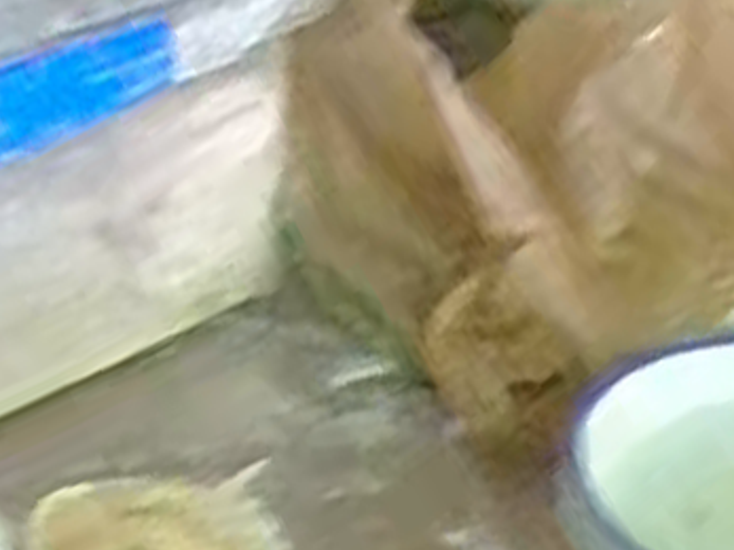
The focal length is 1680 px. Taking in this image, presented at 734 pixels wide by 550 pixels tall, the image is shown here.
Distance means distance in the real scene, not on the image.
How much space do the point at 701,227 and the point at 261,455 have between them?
0.600 ft

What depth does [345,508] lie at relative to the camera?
1.833 ft

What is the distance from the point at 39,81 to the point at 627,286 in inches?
8.84

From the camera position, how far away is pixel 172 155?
0.600 metres

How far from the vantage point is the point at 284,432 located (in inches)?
23.18

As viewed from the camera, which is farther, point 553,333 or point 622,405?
point 553,333

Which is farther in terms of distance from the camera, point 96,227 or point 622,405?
point 96,227

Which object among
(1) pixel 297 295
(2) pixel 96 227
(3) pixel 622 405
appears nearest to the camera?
(3) pixel 622 405

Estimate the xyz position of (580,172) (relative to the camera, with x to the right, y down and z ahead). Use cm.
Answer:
(7.4, -3.5, 58.6)

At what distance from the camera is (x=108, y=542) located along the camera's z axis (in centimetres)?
53.0

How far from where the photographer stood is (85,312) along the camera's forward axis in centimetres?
60.6

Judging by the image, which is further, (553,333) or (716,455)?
(553,333)

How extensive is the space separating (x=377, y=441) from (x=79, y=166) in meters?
0.141

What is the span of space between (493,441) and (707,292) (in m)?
0.106

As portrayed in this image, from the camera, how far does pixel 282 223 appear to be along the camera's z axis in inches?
26.74

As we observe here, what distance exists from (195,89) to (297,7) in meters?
0.053

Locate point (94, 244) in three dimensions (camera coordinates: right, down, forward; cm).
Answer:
(-9.7, -1.1, 59.7)

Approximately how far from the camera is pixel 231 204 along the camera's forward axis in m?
0.632

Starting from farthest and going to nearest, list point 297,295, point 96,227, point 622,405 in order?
1. point 297,295
2. point 96,227
3. point 622,405

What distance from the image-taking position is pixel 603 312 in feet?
1.985

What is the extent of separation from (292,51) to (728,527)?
0.235 meters

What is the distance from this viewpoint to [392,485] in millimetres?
572

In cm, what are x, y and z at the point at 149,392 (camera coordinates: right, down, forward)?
(-8.2, 4.4, 62.9)
